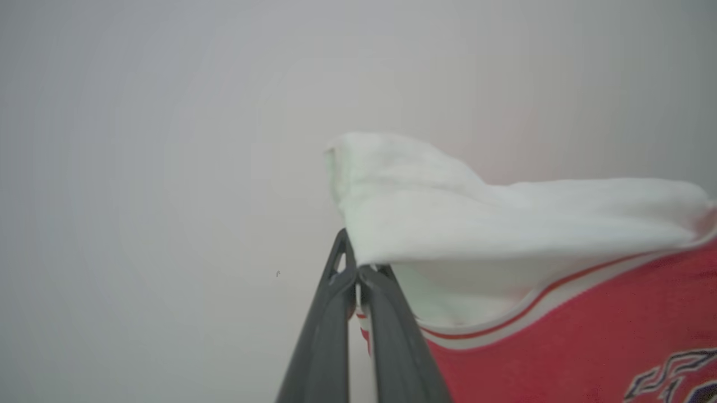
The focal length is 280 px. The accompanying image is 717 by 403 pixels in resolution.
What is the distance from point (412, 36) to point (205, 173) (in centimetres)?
29.3

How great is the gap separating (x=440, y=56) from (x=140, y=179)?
0.378 metres

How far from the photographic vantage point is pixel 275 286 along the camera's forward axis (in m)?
0.345

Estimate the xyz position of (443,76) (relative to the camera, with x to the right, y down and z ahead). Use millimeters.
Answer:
(107, -139, 330)

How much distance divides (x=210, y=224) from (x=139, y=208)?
0.081m

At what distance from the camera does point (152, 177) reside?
1.023 feet

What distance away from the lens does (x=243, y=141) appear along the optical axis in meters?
0.323

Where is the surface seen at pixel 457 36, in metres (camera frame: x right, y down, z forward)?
(0.123, -0.185, 0.326)

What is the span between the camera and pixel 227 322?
33.8cm

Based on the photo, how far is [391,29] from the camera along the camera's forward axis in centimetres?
32.7

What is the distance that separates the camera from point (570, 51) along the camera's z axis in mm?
317

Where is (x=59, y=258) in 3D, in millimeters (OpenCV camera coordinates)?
(-339, 78, 300)

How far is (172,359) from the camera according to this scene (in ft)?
1.080

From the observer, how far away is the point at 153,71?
0.998 ft

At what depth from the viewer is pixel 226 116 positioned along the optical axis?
0.318m

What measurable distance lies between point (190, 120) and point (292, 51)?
142 mm

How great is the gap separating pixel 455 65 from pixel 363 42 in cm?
11.4

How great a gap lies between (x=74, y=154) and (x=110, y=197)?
0.061 m
